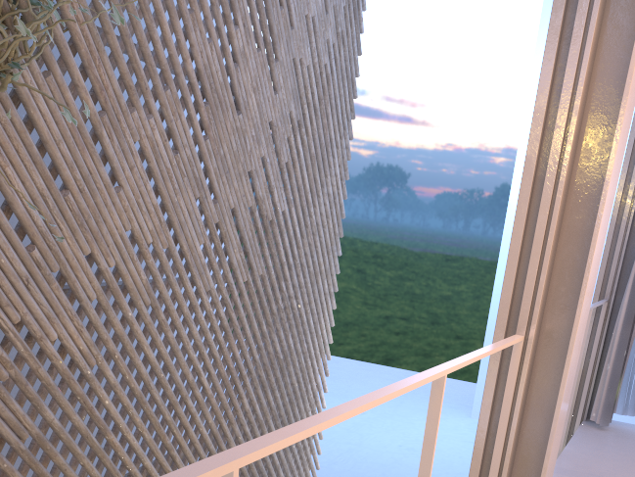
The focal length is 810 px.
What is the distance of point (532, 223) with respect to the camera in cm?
163

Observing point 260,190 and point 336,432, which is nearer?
point 260,190

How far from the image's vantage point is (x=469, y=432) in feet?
29.6

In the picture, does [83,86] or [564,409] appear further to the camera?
[83,86]

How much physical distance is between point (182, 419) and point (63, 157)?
1260mm

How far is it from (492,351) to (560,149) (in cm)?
43

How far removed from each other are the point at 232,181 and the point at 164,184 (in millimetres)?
617

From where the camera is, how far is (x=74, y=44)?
2.85 meters

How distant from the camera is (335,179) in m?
5.40

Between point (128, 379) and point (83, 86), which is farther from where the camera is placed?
point (128, 379)

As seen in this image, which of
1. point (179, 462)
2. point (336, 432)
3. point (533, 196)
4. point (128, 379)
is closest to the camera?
point (533, 196)

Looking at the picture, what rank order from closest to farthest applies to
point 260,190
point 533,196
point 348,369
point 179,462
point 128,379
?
point 533,196 → point 128,379 → point 179,462 → point 260,190 → point 348,369

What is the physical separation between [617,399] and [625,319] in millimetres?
326

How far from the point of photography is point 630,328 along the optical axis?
3150 millimetres

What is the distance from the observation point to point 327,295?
5.50 meters

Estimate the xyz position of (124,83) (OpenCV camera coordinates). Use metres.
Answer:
(-0.62, -0.45, 3.11)

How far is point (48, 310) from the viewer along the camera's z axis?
2662mm

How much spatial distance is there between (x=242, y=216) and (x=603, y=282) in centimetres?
168

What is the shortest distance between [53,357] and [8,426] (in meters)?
0.28

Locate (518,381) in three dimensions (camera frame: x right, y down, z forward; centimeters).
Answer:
(39, 26, 161)

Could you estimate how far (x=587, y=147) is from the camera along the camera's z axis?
1.64 meters

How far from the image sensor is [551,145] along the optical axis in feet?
5.24

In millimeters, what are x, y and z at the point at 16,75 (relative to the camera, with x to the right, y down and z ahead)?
(-771, -371, 2501)
